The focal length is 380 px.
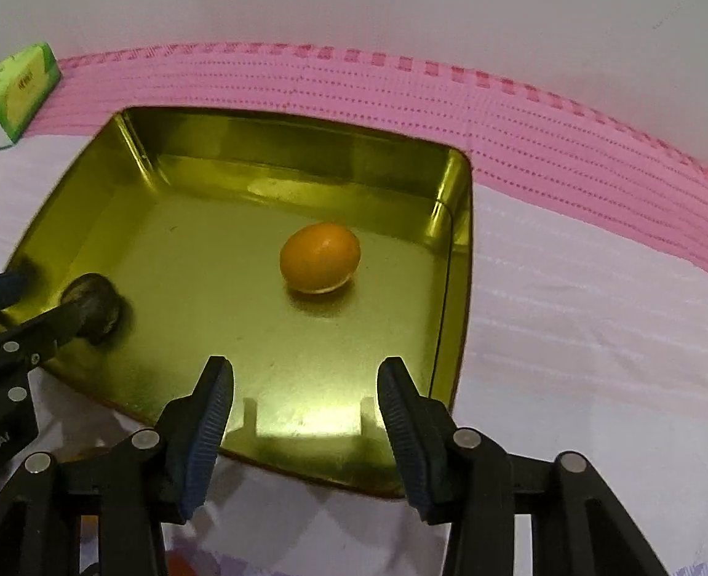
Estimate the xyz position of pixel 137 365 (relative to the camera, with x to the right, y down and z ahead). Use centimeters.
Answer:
(-11.6, 4.4, 17.9)

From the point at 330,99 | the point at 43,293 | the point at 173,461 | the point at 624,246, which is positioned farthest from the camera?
the point at 330,99

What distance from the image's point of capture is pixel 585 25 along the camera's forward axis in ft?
0.776

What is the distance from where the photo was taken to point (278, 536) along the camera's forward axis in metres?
0.148

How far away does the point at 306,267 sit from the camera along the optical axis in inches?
6.80

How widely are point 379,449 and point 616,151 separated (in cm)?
33.3

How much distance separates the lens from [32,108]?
0.272 m

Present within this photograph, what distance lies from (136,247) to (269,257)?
0.291 ft

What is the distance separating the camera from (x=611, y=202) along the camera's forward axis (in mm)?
255

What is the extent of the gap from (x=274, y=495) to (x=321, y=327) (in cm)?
8.9

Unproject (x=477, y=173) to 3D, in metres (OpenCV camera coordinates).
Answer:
(0.091, -0.080, 0.254)

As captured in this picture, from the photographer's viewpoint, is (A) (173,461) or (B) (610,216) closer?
(A) (173,461)

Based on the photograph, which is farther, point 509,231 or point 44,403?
point 509,231

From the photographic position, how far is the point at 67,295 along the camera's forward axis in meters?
0.165

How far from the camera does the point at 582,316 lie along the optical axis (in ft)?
0.684

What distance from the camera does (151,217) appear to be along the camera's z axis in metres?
0.222

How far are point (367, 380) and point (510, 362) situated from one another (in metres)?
0.079

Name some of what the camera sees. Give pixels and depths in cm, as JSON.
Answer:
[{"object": "orange fruit", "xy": [320, 258], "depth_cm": 17.2}]
